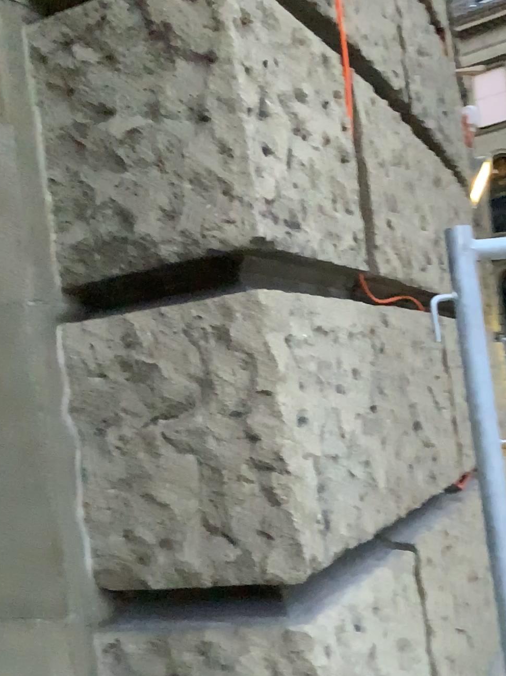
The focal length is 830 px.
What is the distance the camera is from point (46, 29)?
144cm

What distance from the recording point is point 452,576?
1961 mm

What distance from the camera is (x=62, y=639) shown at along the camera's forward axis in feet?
4.36

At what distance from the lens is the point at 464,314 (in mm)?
1302

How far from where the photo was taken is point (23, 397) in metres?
1.37

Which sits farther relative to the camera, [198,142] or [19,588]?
[19,588]

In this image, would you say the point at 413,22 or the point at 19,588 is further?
the point at 413,22

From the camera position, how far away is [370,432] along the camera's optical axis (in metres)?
1.57

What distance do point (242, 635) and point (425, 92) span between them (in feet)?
6.06

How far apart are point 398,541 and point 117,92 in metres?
1.00

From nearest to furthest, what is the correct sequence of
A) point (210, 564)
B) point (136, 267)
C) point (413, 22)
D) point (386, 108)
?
point (210, 564), point (136, 267), point (386, 108), point (413, 22)

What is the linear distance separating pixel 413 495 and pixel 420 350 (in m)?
0.38

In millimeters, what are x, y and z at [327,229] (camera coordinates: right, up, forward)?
(139, 202, 1548)

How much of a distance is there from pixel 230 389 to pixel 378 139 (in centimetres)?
95

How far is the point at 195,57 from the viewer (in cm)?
129

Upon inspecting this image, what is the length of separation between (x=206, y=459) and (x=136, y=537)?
184 millimetres

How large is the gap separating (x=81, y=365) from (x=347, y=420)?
0.47 metres

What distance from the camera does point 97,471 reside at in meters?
1.36

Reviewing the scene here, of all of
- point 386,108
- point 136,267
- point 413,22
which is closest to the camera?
point 136,267

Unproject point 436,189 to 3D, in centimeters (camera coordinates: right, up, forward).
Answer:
(57, 46, 255)

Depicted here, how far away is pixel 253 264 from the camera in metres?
1.40

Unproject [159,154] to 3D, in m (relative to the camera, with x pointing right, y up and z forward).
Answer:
(-0.14, 0.28, 1.31)
